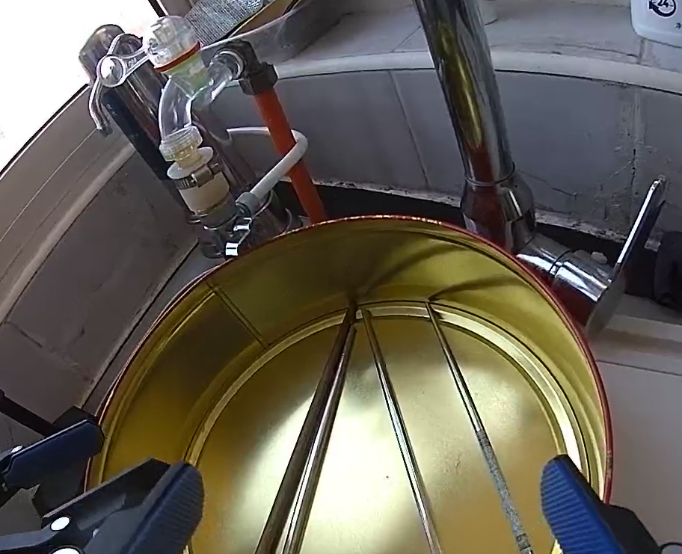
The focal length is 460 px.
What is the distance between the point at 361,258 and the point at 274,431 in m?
0.13

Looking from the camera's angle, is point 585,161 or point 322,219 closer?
point 585,161

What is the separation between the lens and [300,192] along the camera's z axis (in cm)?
38.4

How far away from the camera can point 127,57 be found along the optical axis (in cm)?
20.8

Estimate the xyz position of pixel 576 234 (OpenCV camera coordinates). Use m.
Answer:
(0.204, -0.042, 0.362)

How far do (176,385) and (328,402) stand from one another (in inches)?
4.20

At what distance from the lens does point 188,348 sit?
296mm

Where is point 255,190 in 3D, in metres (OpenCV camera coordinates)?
(-0.058, -0.059, 0.303)

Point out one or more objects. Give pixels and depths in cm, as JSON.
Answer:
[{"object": "round tin", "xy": [582, 356], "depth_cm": 15.8}]

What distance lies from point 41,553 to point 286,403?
213 mm

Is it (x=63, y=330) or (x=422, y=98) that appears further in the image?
(x=63, y=330)

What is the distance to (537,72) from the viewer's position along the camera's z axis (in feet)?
0.93

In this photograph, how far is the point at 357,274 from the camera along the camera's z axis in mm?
306

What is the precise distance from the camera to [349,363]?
298 millimetres

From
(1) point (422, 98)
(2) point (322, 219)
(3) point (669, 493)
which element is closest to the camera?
(3) point (669, 493)

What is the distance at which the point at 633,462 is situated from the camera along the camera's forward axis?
0.620 feet

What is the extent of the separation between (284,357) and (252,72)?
0.21 m

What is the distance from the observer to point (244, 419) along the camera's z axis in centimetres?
30.3
